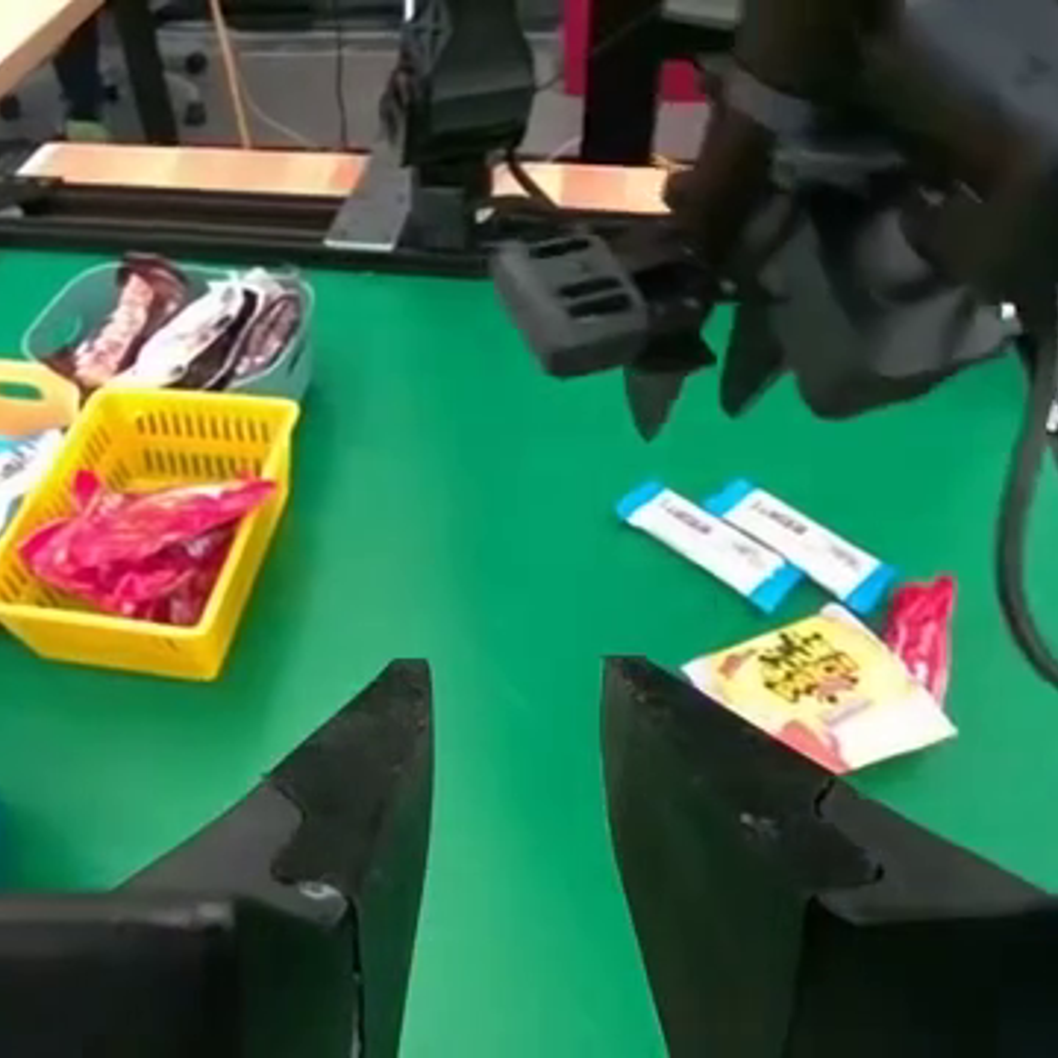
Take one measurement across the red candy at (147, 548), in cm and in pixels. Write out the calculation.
Physical size ≈ 9.8 cm
Endpoints: (25, 541), (227, 554)
Size in the image = √((227 - 25)² + (554 - 541)²) = 202 px
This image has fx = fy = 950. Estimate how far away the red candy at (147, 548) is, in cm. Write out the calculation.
Distance = focal length × physical size / size in the image = 950 × 9.8 / 202 = 46.1 cm
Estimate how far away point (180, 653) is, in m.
0.416
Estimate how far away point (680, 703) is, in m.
0.089
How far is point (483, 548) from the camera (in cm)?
48.9
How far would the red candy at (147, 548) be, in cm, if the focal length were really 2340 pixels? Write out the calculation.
Distance = focal length × physical size / size in the image = 2340 × 9.8 / 202 = 113.5 cm
